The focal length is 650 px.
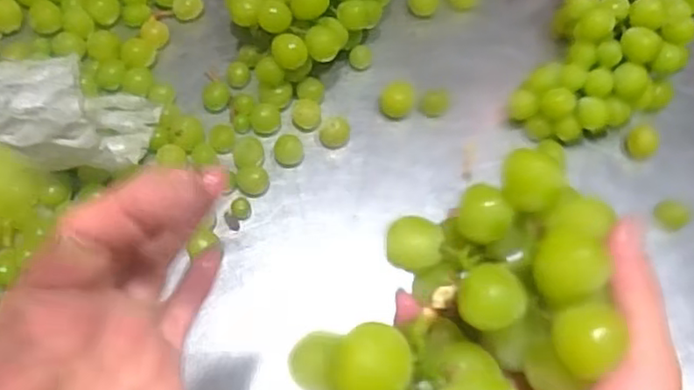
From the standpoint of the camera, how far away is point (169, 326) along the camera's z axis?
0.828 ft

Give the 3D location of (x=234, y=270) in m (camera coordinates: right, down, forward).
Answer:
(-0.084, 0.056, 0.486)

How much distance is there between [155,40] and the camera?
557mm

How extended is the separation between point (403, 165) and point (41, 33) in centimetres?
33.5

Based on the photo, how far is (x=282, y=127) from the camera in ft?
1.751

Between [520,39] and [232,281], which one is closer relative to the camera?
[232,281]

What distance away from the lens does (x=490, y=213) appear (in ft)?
0.844

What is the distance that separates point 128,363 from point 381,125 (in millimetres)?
365

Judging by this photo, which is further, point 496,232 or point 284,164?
point 284,164

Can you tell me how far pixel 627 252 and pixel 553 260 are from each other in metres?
0.027

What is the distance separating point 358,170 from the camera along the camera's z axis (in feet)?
1.733

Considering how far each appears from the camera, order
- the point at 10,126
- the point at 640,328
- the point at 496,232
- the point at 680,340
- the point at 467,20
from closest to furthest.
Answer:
the point at 640,328 < the point at 496,232 < the point at 10,126 < the point at 680,340 < the point at 467,20

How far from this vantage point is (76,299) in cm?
20.6

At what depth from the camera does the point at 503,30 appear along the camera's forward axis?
61.3 cm

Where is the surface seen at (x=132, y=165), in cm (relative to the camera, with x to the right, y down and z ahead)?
(-15.4, -2.1, 46.8)

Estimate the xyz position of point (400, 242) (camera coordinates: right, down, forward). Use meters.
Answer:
(0.022, 0.020, 0.270)

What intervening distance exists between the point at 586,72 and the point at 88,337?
0.439m

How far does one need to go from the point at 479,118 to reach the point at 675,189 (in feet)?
0.549

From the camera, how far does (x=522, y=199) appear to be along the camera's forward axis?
0.255 m

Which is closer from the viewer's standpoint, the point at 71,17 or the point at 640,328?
the point at 640,328

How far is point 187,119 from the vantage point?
0.524 m

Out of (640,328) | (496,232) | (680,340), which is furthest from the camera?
(680,340)

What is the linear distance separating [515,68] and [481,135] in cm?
10.0
